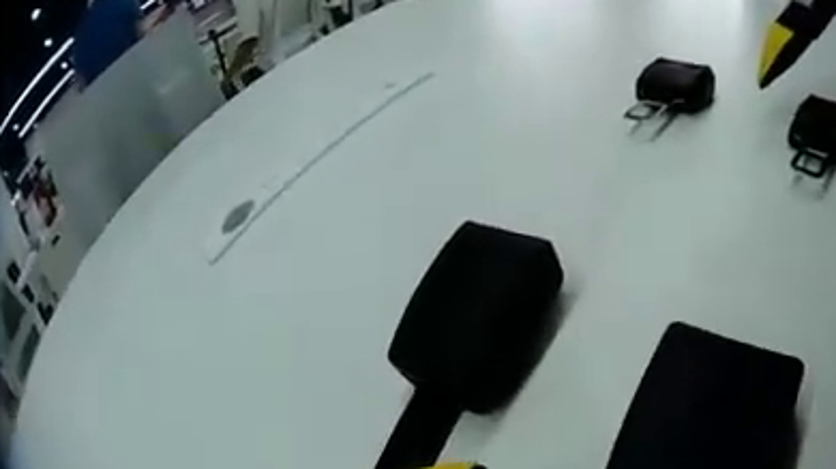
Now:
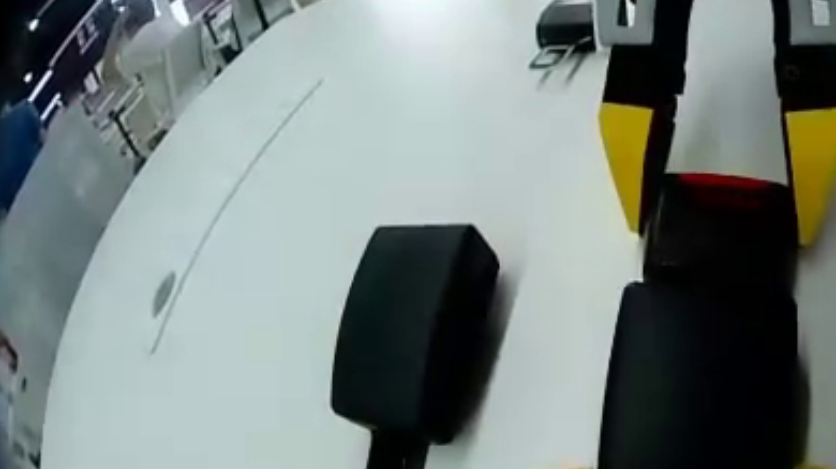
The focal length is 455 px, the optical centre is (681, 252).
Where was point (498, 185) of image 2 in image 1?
[577, 212]
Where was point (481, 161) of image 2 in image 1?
[566, 187]
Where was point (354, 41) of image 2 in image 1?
[467, 45]
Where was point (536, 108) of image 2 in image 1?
[626, 152]
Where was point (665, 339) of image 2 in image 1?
[689, 368]
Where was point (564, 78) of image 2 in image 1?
[654, 132]
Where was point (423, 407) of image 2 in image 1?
[469, 378]
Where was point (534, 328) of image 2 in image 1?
[582, 339]
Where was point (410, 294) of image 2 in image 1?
[484, 283]
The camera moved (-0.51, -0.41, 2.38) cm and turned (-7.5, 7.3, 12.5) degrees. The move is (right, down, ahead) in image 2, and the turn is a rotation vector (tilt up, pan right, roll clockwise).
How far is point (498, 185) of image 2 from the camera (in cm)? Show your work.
Same point in image 1: (577, 212)
Lens distortion: too large to triangulate
Depth by eye ≈ 19.5 cm
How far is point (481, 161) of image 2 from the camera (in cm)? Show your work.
Same point in image 1: (566, 187)
Lens distortion: too large to triangulate
Depth by eye ≈ 20.6 cm
